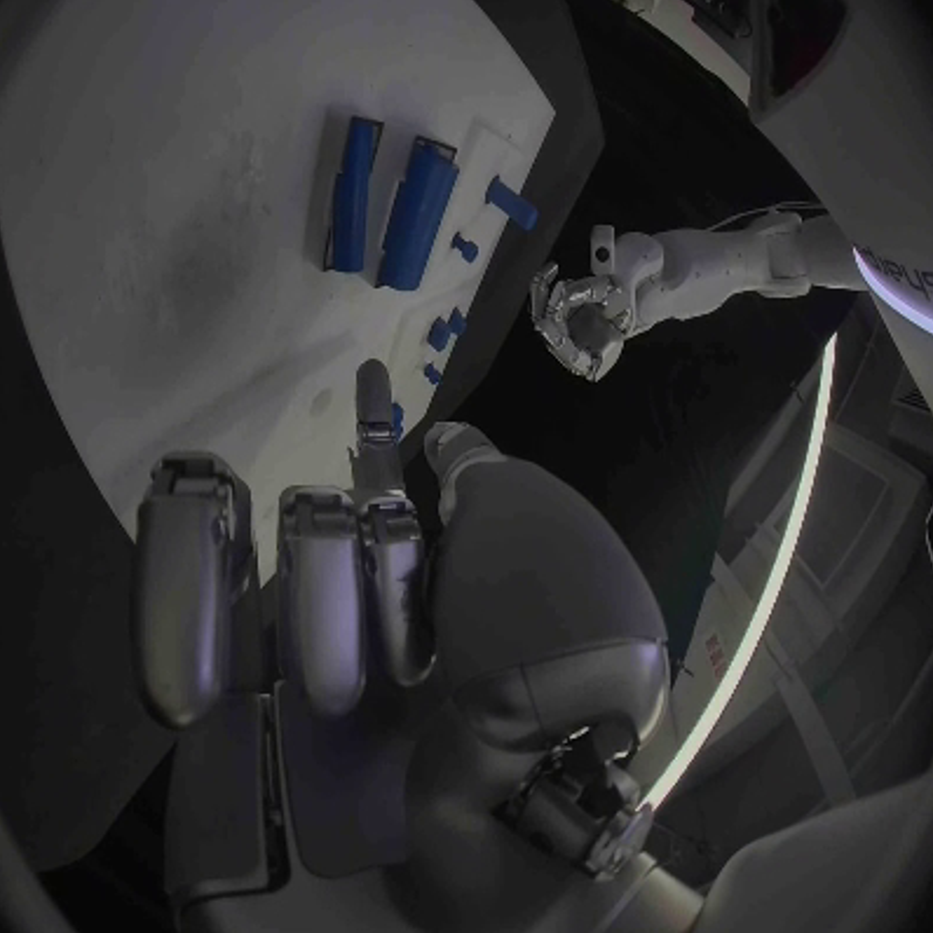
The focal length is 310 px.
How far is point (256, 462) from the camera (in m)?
0.18
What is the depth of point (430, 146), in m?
0.12
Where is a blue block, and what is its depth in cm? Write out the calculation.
Location: (425, 191)
Opposite edges: (392, 287), (439, 149)
Apparent span = √((439 - 392)² + (287 - 149)²) = 146 px
True span ≈ 6.3 cm
Depth = focal length · true span / apparent span = 310 · 6.3 / 146 = 13.4 cm
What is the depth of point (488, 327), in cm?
55.0
